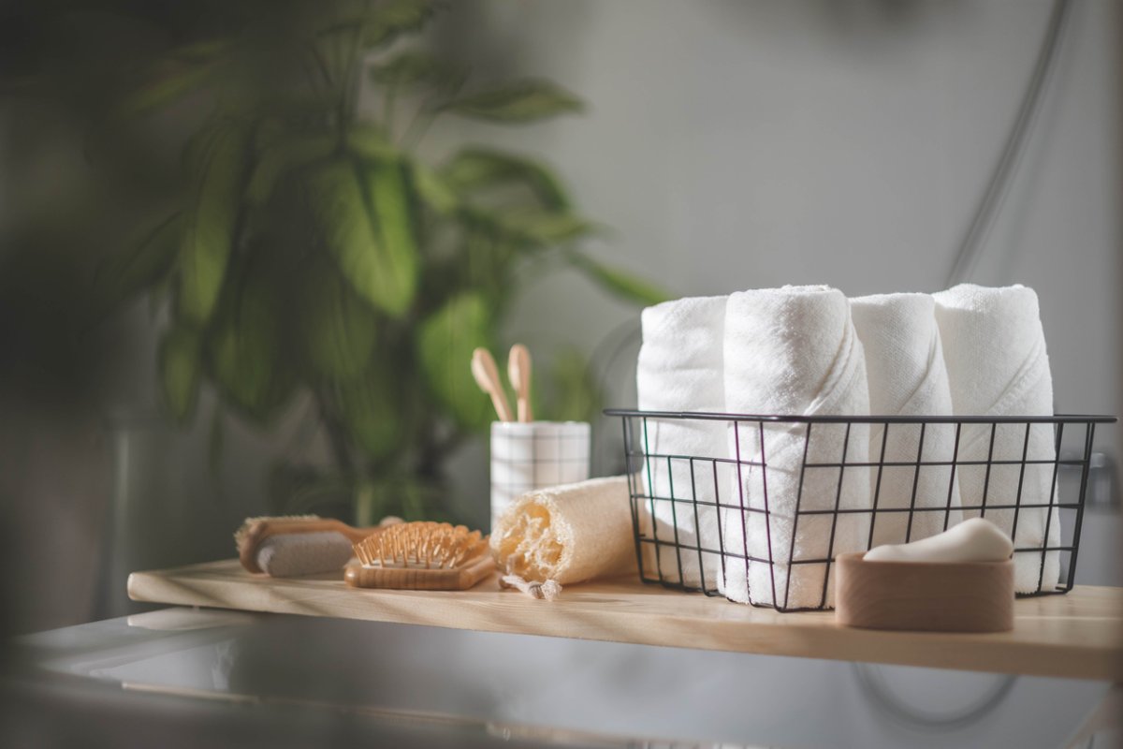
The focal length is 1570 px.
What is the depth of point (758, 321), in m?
0.96
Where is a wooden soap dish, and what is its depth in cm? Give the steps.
Position in the image: (925, 594)
Opposite edges: (837, 592), (1012, 598)
Span in pixels = √((1012 - 837)² + (598 - 592)²) = 175 px
Real span ≈ 9.9 cm
Distance = focal length · real span / span in pixels = 1570 · 9.9 / 175 = 88.8 cm
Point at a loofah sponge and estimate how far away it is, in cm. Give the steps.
Position in the image: (567, 533)
Opposite edges: (490, 548), (630, 520)
Span in pixels = √((630 - 490)² + (548 - 520)²) = 143 px
Real span ≈ 9.7 cm
Distance = focal length · real span / span in pixels = 1570 · 9.7 / 143 = 106.5 cm
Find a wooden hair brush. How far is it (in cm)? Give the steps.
Position in the image: (421, 558)
Opposite edges: (347, 567), (489, 555)
Span in pixels = √((489 - 347)² + (567 - 555)²) = 143 px
Real span ≈ 9.8 cm
Distance = focal length · real span / span in pixels = 1570 · 9.8 / 143 = 107.6 cm
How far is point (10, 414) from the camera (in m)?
1.39
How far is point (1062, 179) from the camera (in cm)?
132.7
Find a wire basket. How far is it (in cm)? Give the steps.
Position in the image: (842, 494)
Opposite edges: (631, 503), (1085, 485)
Span in pixels = √((1085 - 631)² + (503 - 485)²) = 454 px
Real span ≈ 28.4 cm
Distance = focal length · real span / span in pixels = 1570 · 28.4 / 454 = 98.2 cm
